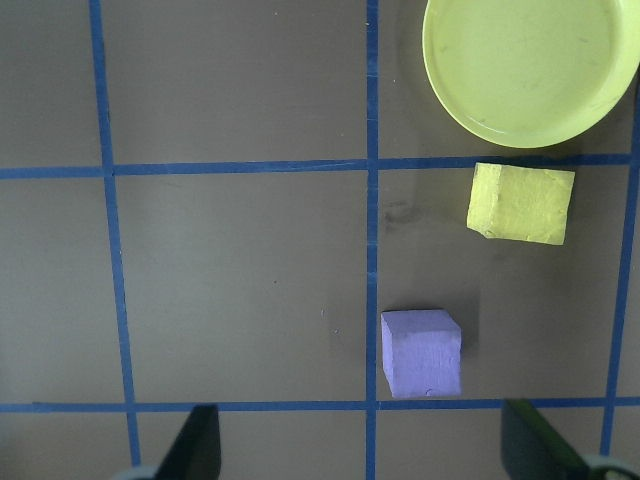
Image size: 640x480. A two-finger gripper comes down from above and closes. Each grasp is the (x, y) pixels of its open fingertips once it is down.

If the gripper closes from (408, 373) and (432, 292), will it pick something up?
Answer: No

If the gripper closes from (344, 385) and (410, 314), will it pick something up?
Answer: No

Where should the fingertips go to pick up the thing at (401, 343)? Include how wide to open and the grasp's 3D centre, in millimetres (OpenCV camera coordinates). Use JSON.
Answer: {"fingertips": [[376, 351], [463, 347]], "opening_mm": 78, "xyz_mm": [87, 100, 419]}

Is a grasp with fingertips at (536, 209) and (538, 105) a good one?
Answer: No

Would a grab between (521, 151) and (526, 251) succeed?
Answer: Yes

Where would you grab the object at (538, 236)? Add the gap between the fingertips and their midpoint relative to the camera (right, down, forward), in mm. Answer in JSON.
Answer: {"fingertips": [[507, 250], [526, 149]], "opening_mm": 87, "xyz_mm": [165, -33, 396]}

